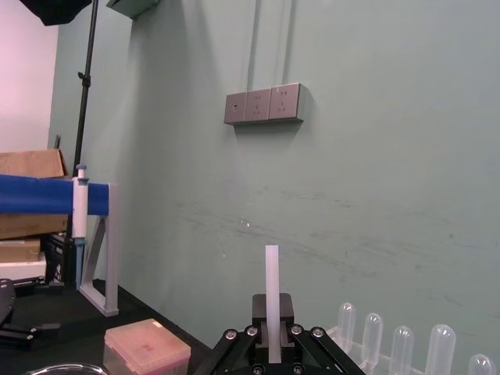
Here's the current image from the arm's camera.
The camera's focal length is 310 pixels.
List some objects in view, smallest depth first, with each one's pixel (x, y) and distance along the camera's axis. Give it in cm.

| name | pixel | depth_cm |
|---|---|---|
| clear plastic test tube | [442, 340] | 19.8 |
| clear plastic test tube | [403, 338] | 21.8 |
| clear plastic test tube | [373, 335] | 23.8 |
| clear test tube rack | [367, 354] | 24.1 |
| clear plastic test tube | [347, 312] | 25.3 |
| pink plastic box | [146, 347] | 45.0 |
| pipette stand | [107, 305] | 63.9 |
| wall power socket | [287, 102] | 77.7 |
| cardboard box | [13, 271] | 144.8 |
| cardboard box | [23, 250] | 151.1 |
| cardboard box | [12, 226] | 155.8 |
| cardboard box | [41, 163] | 159.0 |

